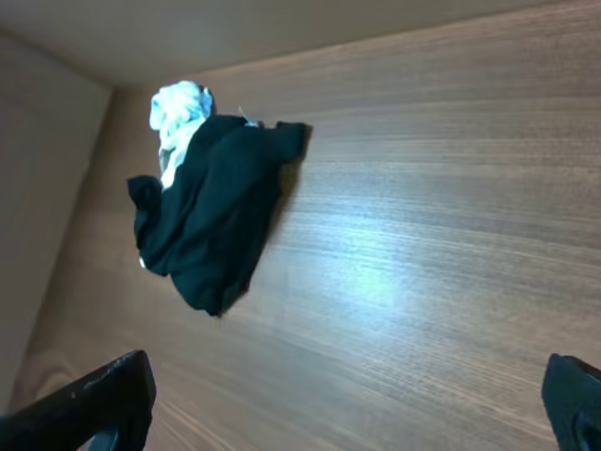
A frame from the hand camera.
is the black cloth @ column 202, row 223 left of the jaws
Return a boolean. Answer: True
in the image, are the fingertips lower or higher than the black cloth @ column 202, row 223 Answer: Lower.
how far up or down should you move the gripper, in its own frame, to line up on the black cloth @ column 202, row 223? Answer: Down 13.5 centimetres.
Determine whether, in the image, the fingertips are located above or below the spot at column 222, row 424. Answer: Above.
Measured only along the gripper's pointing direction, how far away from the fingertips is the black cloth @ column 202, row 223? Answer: 38.0 centimetres.
